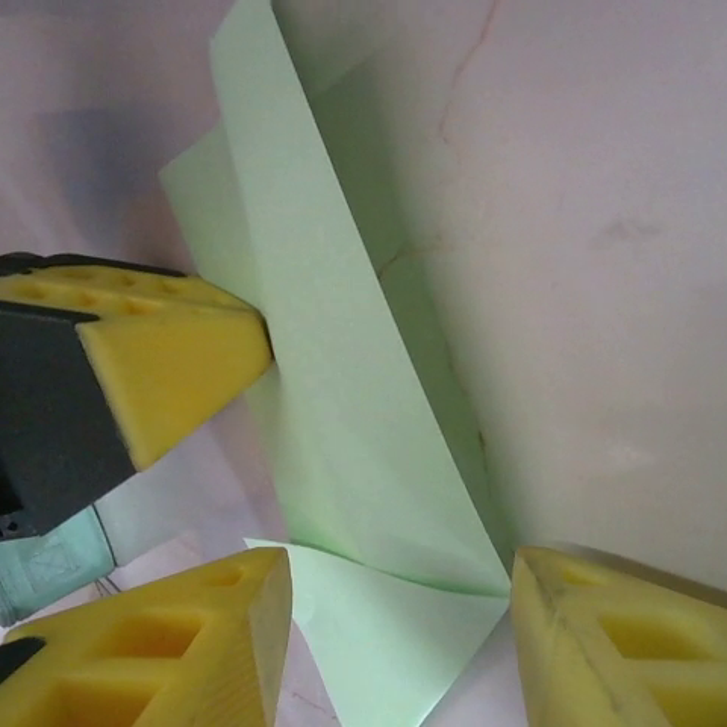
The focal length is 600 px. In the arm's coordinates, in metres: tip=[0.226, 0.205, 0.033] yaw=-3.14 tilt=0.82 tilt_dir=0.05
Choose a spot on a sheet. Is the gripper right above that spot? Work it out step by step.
Sheet: pixel (367, 439)
Going straight down, the gripper lands at: (493, 509)
Gap right in the picture ≈ -0.035 m
Gap up in the picture ≈ -0.003 m
Picture right, in the arm's axes = (cos(yaw), sin(yaw)) = (cos(-3.14), sin(-3.14)) = (-1.000, -0.002)
Picture up, in the arm's axes = (-sin(yaw), cos(yaw)) = (0.002, -1.000)
Move = gap right * picture right + gap up * picture up = -0.035 * (-1.000, -0.002) + (-0.003) * (0.002, -1.000) = (0.035, 0.003) m
Goal = tip + move = (0.226, 0.205) + (0.035, 0.003) = (0.261, 0.208) m
Length of the move = sqrt(0.035^2 + 0.003^2) = 0.035 m
Lined up (within 0.02 m)? 0.035 >= 0.02, so no
